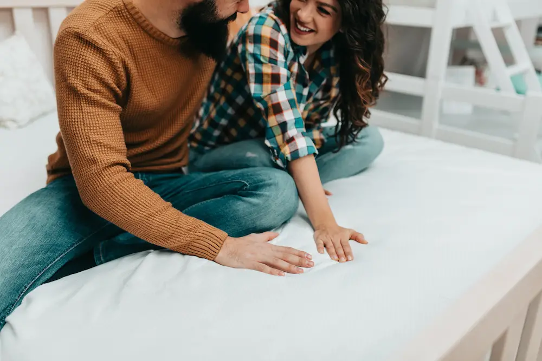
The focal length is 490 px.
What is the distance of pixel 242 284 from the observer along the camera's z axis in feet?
2.47

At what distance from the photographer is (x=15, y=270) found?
0.77 m

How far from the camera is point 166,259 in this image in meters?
0.83

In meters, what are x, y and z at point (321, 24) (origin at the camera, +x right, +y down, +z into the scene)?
(0.10, -0.33, 1.02)

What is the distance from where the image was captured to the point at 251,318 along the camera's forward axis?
2.22 ft

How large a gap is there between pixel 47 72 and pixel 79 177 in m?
1.06

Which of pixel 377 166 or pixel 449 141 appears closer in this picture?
pixel 377 166

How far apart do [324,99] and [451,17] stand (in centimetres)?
96

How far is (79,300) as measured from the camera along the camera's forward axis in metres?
0.72

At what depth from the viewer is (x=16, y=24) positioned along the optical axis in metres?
1.55

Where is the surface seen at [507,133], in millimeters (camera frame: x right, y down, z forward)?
(987, -197, 2043)

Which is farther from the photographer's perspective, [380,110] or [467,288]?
[380,110]

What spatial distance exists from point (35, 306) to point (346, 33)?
0.77 metres

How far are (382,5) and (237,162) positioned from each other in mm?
474

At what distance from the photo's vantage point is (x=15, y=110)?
1398 mm

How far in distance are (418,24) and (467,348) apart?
5.48ft

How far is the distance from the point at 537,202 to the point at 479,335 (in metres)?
0.62

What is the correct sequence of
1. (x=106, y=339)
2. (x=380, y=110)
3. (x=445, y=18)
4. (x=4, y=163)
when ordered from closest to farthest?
(x=106, y=339)
(x=4, y=163)
(x=445, y=18)
(x=380, y=110)

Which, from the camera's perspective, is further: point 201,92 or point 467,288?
point 201,92

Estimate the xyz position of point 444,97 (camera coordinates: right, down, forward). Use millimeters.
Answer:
(679, -327, 1919)

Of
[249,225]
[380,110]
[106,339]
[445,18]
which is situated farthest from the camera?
[380,110]

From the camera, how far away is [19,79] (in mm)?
1430

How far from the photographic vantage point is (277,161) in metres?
1.03
